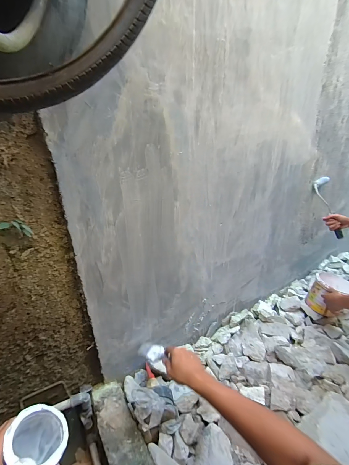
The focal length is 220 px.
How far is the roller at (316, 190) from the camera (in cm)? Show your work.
Edge pixels: (322, 176), (337, 238)
Actual size ≈ 33.0 cm
Size in pixels = √((337 − 322)² + (238 − 176)²) = 64 px
Depth = focal length × actual size ÷ size in pixels = 220 × 33.0 ÷ 64 = 113.4 cm
